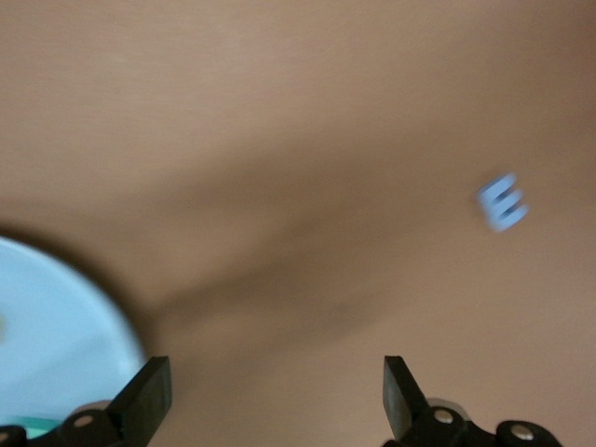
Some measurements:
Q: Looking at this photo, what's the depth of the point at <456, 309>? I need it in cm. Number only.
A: 28.3
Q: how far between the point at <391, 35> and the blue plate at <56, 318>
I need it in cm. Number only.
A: 27.1
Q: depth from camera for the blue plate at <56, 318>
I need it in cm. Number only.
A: 22.2
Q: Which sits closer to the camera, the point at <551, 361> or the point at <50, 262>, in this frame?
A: point at <50, 262>
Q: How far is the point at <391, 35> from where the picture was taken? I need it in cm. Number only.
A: 22.1
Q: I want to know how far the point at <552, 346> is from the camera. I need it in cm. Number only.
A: 31.1
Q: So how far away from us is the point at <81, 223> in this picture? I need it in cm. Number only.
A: 21.7
